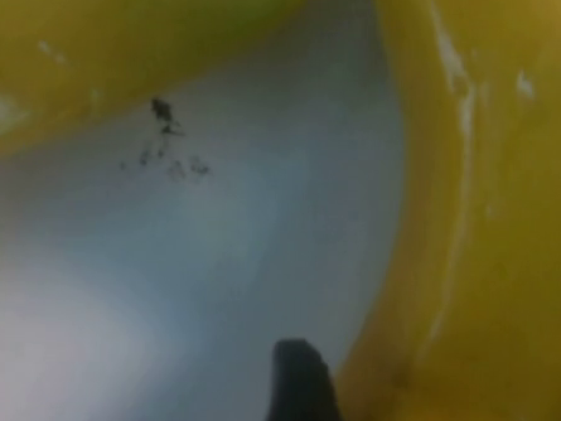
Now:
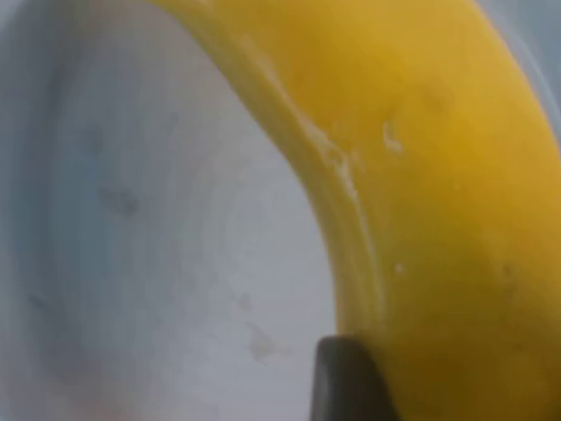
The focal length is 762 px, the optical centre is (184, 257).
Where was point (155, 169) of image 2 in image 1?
out of view
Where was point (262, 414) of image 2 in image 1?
out of view
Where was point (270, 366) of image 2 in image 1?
out of view
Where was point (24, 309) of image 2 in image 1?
out of view
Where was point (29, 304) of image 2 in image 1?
out of view
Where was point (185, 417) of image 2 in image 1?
out of view
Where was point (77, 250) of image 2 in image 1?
out of view
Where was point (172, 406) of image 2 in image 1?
out of view
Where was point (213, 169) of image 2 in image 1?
out of view
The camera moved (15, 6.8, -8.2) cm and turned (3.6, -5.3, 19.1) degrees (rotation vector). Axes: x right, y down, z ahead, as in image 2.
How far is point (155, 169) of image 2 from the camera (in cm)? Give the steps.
In image 1: out of view, so can't triangulate
Estimated depth: about 23.8 cm
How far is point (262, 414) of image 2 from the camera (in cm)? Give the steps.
In image 1: out of view, so can't triangulate
Estimated depth: about 24.6 cm
